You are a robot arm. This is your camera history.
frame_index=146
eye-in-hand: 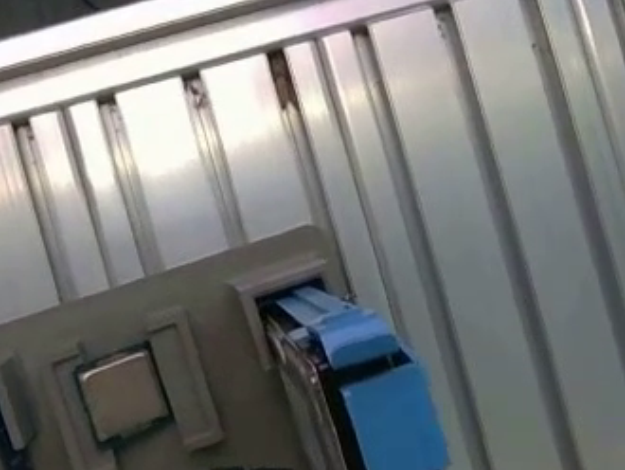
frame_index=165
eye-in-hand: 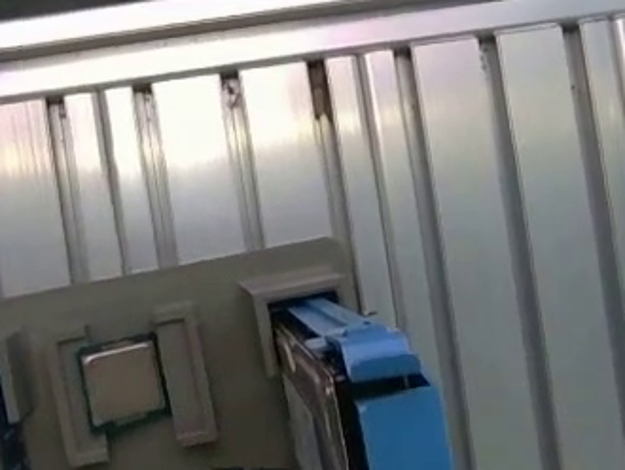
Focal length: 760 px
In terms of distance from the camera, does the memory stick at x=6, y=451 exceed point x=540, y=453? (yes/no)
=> no
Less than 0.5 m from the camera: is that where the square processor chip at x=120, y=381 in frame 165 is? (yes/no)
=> yes
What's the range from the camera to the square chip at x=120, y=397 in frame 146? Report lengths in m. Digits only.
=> 0.313
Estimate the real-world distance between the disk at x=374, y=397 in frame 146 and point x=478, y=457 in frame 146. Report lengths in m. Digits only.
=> 0.195
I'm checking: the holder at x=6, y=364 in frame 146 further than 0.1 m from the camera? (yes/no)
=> yes
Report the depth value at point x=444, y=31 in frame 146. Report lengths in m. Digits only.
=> 0.362
